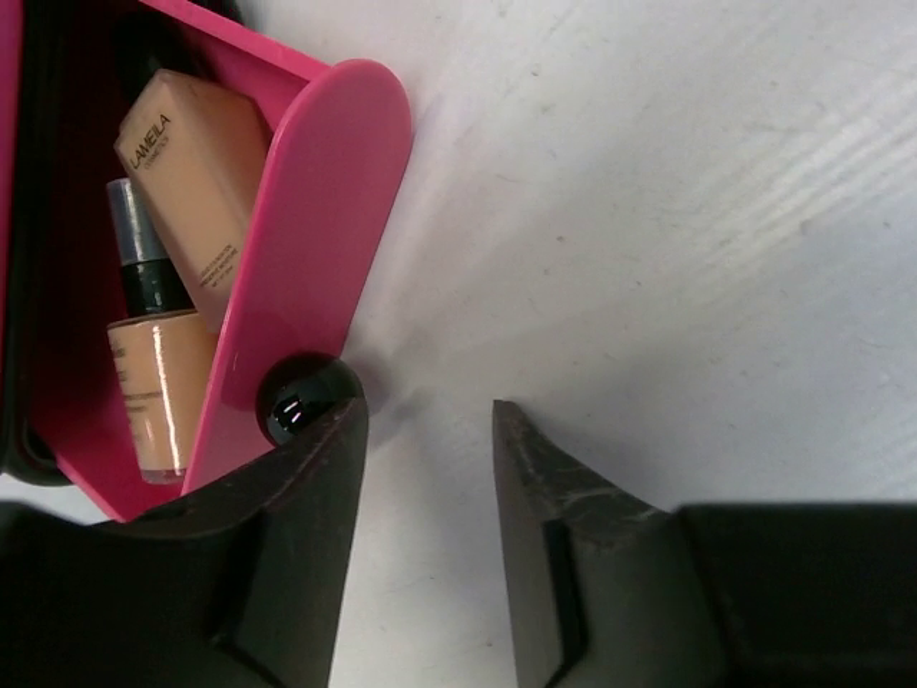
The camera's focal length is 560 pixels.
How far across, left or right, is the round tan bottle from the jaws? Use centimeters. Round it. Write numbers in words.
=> Left by eight centimetres.
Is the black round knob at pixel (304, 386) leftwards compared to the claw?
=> Yes.
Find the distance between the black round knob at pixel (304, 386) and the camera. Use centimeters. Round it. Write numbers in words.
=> Fifteen centimetres.
